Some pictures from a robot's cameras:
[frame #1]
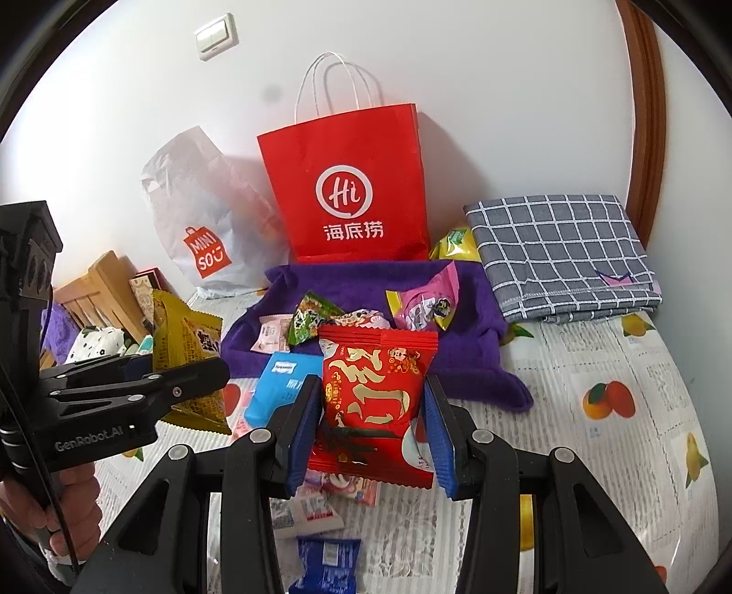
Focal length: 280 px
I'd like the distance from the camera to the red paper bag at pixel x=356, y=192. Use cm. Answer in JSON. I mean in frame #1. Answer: {"estimate_cm": 37.3}
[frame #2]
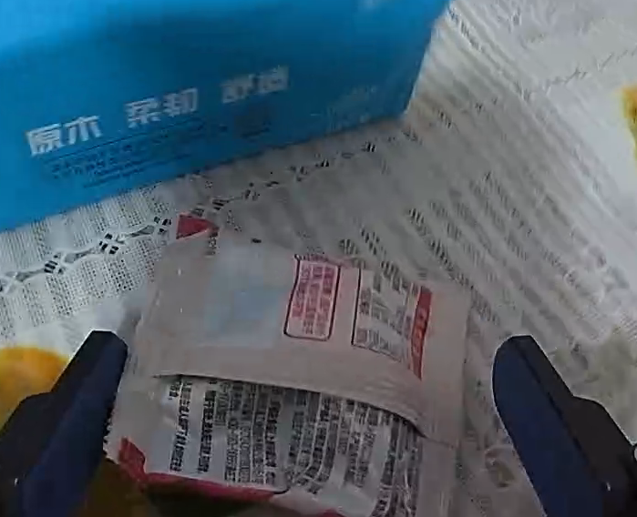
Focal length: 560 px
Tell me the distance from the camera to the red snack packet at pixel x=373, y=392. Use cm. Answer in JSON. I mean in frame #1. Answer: {"estimate_cm": 10.4}
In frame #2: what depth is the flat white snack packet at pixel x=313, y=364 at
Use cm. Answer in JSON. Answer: {"estimate_cm": 11.2}
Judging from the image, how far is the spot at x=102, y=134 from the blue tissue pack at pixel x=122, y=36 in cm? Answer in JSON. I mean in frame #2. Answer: {"estimate_cm": 2.6}
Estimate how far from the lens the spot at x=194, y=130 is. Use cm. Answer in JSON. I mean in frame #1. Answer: {"estimate_cm": 31.9}
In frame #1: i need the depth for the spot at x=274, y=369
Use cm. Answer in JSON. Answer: {"estimate_cm": 26.9}
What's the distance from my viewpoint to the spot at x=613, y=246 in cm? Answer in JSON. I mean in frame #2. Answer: {"estimate_cm": 16.1}
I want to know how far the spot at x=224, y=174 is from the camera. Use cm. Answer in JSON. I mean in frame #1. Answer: {"estimate_cm": 37.4}
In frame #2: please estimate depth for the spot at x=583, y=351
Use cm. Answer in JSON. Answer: {"estimate_cm": 14.0}
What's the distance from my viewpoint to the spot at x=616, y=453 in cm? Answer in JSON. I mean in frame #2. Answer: {"estimate_cm": 7.4}
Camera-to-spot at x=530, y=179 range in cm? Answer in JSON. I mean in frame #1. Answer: {"estimate_cm": 41.0}
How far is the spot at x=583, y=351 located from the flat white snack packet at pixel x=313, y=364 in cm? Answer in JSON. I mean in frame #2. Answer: {"estimate_cm": 7.9}
